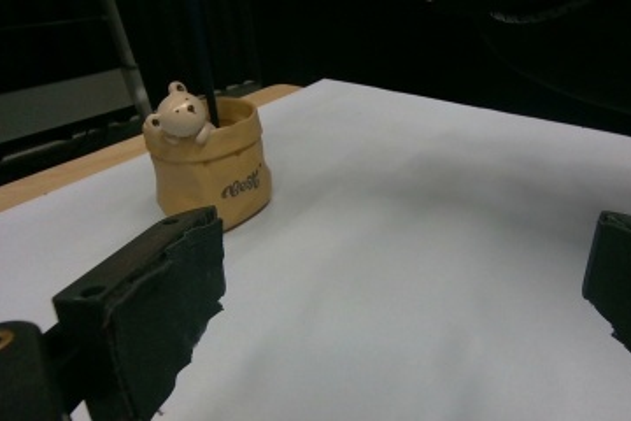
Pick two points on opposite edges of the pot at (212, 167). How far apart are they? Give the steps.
Physical span ≈ 7.5 cm
Edges: (152, 165), (262, 143)
Span in pixels = √((262 − 152)² + (165 − 143)²) = 112 px
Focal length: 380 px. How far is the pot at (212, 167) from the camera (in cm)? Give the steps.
Distance from the camera = focal length × physical span ÷ span in pixels = 380 × 7.5 ÷ 112 = 25.4 cm
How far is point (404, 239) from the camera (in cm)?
28.0
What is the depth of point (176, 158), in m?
0.246
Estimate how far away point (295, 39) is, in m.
1.245
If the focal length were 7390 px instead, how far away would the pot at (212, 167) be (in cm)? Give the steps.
Distance from the camera = focal length × physical span ÷ span in pixels = 7390 × 7.5 ÷ 112 = 494.9 cm
